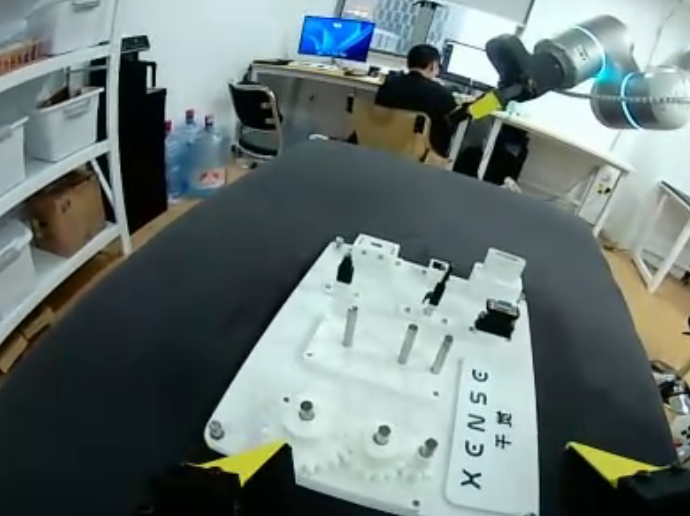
Q: The surface at <643, 237> or the surface at <285, 331>: which one is farther away from the camera?
A: surface at <643, 237>
Q: Work out how far the surface at <218, 497> is from the camera's viewpoint. Give it in cm. Just the number.
A: 6.4
Q: how far away is the surface at <489, 486> from the surface at <218, 497>
Give it in cm. Just the number.
A: 22.5
Q: What is the depth value of the surface at <193, 244>? Give it in cm. Just the number.
A: 44.6
